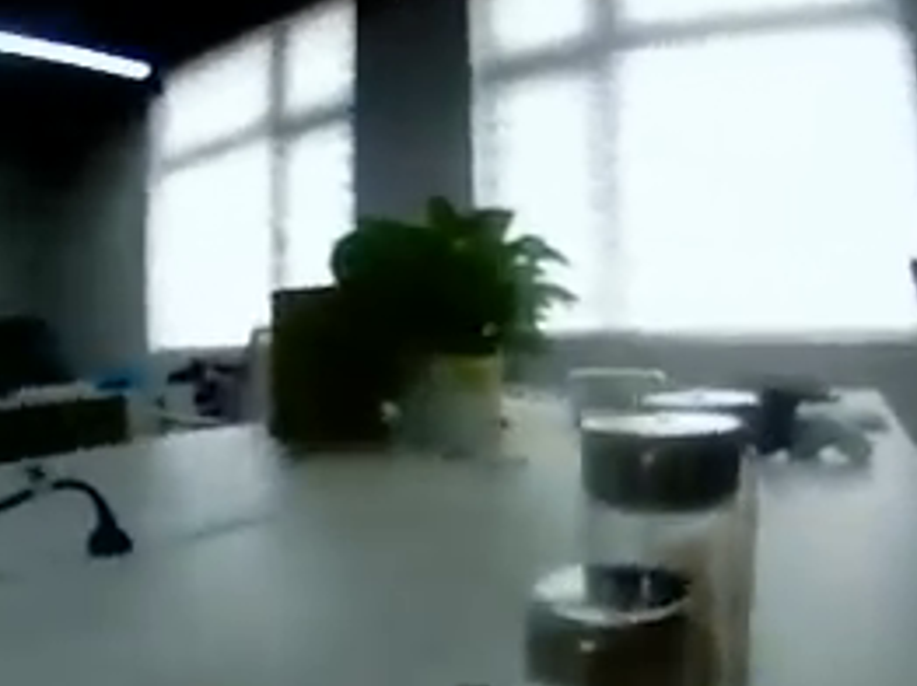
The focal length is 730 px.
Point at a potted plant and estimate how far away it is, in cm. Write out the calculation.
Location: (449, 292)
Edge pixels: (381, 355), (554, 280)
Size in the image = sqrt((554 - 381)^2 + (355 - 280)^2) = 189 px
Real size: about 29.9 cm
Distance from the camera = focal length * real size / size in the image = 730 * 29.9 / 189 = 115.5 cm
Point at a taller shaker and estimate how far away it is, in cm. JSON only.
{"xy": [659, 470], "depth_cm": 22.5}
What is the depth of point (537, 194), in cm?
293.4
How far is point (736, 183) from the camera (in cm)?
249.1
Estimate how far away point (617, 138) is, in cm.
271.6
